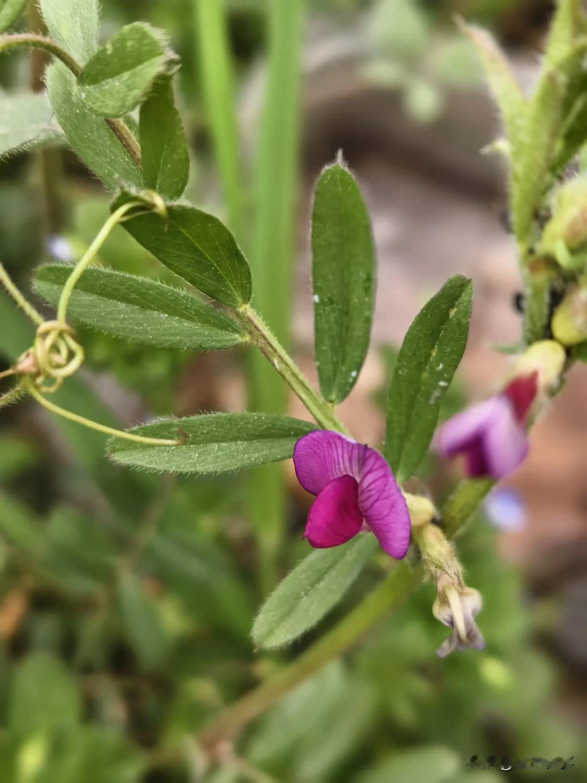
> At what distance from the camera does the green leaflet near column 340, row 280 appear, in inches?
4.5
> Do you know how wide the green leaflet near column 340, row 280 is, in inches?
0.2
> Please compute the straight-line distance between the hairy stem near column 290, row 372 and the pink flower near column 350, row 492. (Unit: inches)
0.6
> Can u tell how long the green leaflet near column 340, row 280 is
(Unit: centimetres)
2.3
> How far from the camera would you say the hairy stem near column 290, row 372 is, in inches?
4.3
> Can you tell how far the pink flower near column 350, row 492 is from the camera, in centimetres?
10.0
